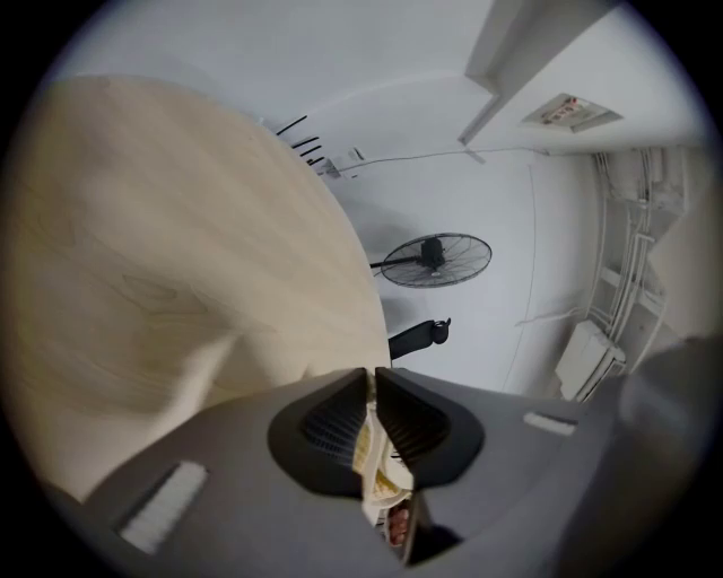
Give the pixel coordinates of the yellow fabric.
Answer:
(373, 456)

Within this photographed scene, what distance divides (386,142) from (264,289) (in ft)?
3.89

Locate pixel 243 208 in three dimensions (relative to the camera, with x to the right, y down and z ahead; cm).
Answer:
(-12.0, -7.8, 13.8)

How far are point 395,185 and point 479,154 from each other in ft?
2.45

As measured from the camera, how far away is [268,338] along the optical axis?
15.0 centimetres

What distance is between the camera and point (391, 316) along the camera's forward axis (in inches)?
70.80

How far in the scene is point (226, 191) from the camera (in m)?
0.12

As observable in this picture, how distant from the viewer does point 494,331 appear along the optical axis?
5.252 feet

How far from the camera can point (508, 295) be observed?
4.638ft

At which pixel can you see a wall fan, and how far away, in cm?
(435, 261), 112.0 cm

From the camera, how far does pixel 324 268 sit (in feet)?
0.92

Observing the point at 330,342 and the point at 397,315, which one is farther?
the point at 397,315

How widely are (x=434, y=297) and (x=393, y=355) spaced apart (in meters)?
0.68

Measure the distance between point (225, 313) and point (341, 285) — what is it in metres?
0.23

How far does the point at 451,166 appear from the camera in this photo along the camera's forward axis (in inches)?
43.00

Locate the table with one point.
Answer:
(146,248)

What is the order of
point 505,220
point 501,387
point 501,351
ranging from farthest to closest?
point 501,387, point 501,351, point 505,220

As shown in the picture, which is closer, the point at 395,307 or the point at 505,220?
the point at 505,220

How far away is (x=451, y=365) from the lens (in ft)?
6.27

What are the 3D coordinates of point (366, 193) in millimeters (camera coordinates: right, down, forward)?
(12, -783, 1319)
